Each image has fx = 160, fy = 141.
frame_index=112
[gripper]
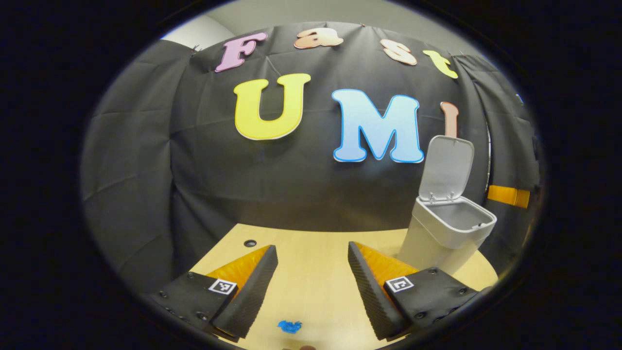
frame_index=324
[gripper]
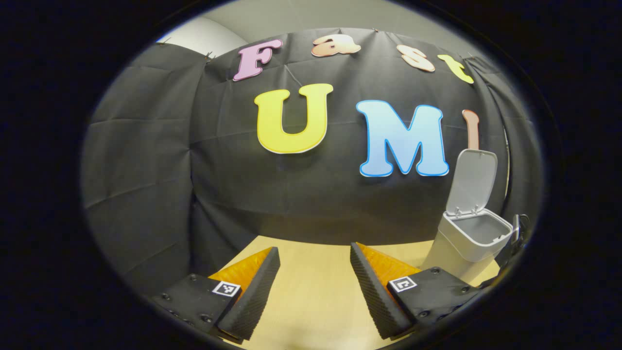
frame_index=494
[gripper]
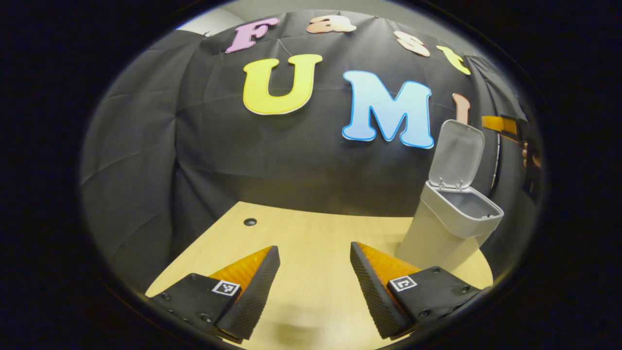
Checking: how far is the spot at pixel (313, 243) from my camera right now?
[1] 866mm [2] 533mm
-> 2
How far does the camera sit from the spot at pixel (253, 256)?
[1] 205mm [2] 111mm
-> 2
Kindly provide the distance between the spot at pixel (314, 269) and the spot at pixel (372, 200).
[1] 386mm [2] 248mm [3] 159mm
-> 1
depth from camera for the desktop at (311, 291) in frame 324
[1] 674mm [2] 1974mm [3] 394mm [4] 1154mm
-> 3
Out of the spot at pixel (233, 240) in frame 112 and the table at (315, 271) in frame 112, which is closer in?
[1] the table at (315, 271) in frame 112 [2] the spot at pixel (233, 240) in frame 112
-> 1
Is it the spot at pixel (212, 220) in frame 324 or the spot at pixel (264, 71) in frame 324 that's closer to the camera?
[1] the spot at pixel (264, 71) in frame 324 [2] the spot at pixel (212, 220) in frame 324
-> 1
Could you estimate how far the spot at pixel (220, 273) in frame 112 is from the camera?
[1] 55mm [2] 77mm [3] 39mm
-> 2
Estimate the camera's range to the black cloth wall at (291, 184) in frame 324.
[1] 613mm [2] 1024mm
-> 1
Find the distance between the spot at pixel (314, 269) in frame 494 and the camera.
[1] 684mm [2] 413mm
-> 2
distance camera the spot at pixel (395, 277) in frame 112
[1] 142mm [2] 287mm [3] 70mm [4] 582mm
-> 3
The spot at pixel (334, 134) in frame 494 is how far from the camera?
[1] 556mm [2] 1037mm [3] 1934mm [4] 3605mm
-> 1
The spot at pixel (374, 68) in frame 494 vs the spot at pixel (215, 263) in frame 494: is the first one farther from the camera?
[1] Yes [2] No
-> 1
